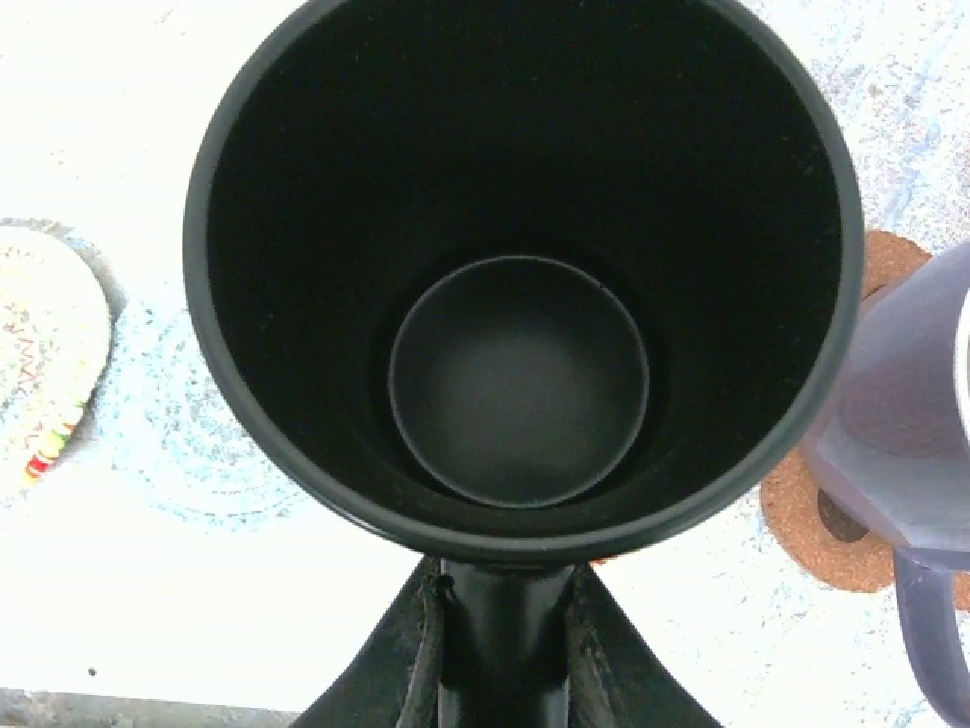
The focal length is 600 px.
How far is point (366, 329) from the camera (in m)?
0.117
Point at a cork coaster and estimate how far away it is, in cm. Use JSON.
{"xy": [826, 539], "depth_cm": 18.8}
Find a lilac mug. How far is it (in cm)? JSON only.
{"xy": [911, 393], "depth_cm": 12.5}
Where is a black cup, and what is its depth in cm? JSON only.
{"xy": [523, 304], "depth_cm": 12.8}
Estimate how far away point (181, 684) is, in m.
0.200
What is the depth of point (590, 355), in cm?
12.5
